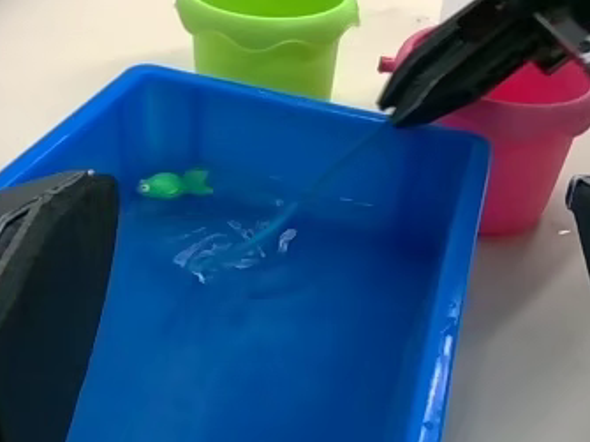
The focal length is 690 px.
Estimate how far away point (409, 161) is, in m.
0.298
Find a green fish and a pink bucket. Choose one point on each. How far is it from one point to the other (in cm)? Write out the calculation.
Green fish: at (168, 185), depth: about 36.5 cm
Pink bucket: at (546, 118), depth: about 27.0 cm
Difference across the image: about 17.3 cm
Depth difference = 36.5 - 27.0 = 9.5 cm
Distance = sqrt(difference across the image^2 + depth difference^2) = sqrt(17.3^2 + 9.5^2) = 19.7 cm
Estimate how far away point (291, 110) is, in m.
0.320
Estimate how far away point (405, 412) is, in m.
0.194
